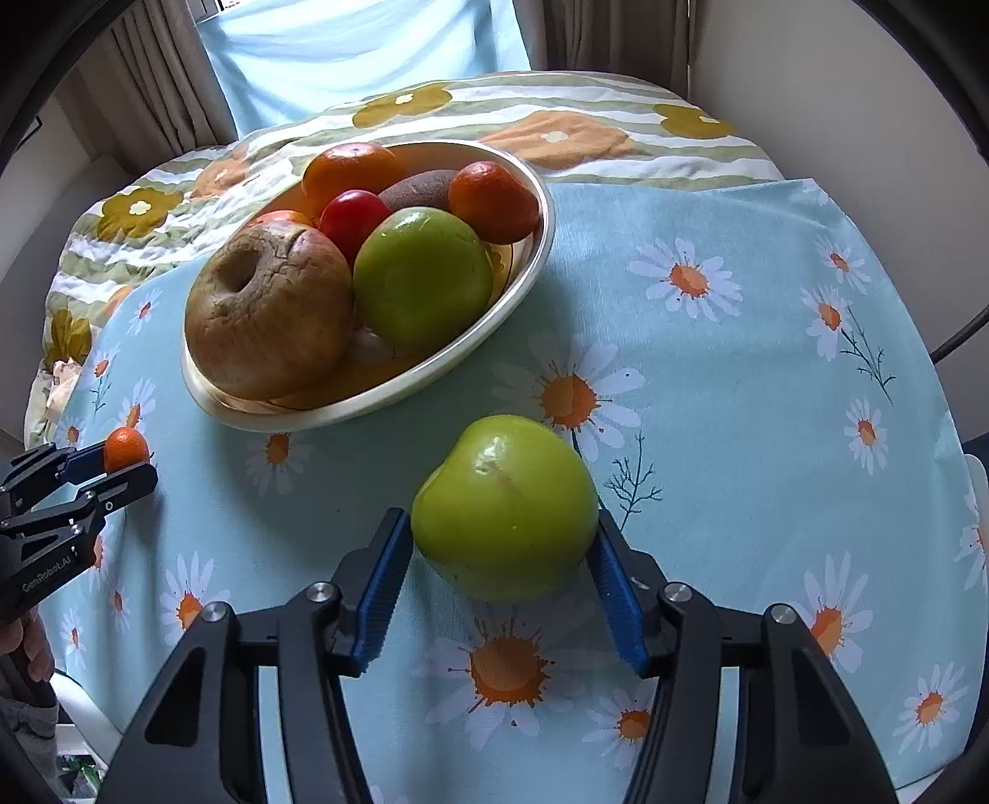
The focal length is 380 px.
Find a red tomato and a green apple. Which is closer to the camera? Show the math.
Red tomato: at (355, 213), depth: about 13.1 cm
Green apple: at (506, 514), depth: about 8.5 cm
Depths: 8.5 < 13.1
Closer: green apple
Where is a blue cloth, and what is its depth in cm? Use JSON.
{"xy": [688, 339], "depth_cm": 15.3}
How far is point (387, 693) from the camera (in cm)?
10.8
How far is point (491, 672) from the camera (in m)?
0.110
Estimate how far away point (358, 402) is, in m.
0.114
